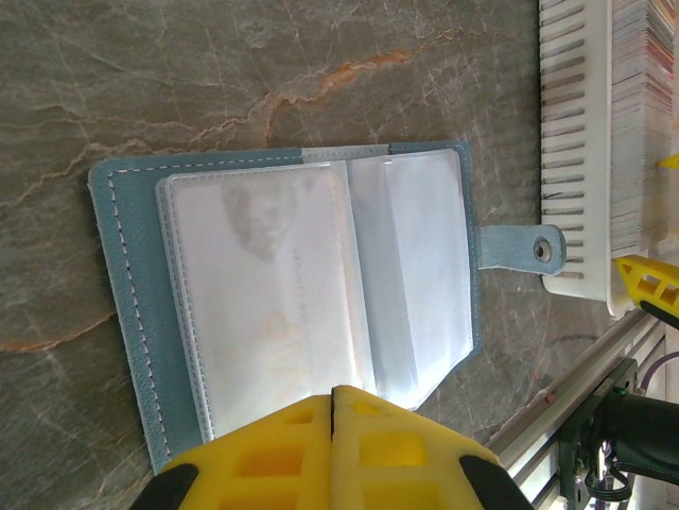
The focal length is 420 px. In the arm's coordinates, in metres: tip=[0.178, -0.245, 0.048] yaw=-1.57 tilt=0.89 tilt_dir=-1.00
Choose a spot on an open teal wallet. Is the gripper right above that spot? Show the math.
Open teal wallet: at (288, 308)
Spot straight below the gripper: (262, 382)
Offset right in the image ~ 0.009 m
Offset up in the image ~ 0.019 m
Image right, in the arm's axes = (cos(yaw), sin(yaw)) = (cos(-1.57), sin(-1.57)) = (0.001, -1.000)
Image up, in the arm's axes = (-sin(yaw), cos(yaw)) = (1.000, 0.001)
Move = offset right * image right + offset up * image up = 0.009 * (0.001, -1.000) + 0.019 * (1.000, 0.001) = (0.019, -0.009) m
Goal = tip + move = (0.178, -0.245) + (0.019, -0.009) = (0.197, -0.254) m
Distance to move = sqrt(0.019**2 + (-0.009)**2) = 0.021 m
Lined up (within 0.02 m)? 0.021 >= 0.02, so no
